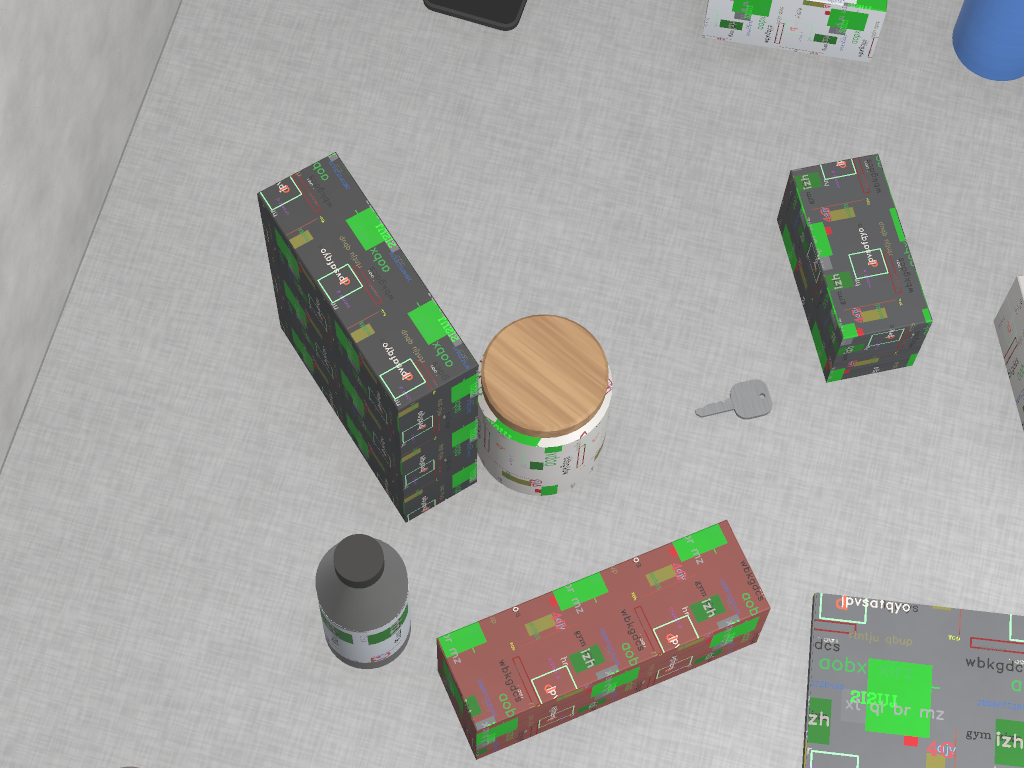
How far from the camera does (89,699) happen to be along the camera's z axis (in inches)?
56.81

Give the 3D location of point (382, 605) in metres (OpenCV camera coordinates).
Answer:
(-0.078, 0.134, 1.361)

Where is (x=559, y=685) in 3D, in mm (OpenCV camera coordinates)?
(29, 184, 1376)

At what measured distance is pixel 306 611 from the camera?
1.469 meters

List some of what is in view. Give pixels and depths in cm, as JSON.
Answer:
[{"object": "box", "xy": [853, 268], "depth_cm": 149.3}]

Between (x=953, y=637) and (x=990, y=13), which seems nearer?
(x=953, y=637)

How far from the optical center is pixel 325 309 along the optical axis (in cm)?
135.9

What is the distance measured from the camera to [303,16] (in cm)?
164.7

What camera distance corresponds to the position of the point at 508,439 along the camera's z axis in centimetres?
142.2

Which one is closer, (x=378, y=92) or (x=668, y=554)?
(x=668, y=554)

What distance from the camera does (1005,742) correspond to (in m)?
1.433

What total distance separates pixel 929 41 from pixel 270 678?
2.190 feet

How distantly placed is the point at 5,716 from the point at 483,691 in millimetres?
313

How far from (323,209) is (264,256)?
21.4cm

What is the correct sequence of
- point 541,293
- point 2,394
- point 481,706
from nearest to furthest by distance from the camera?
point 481,706 < point 541,293 < point 2,394

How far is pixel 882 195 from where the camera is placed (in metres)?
1.515

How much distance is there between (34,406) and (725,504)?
18.49 inches

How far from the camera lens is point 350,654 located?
142.9cm
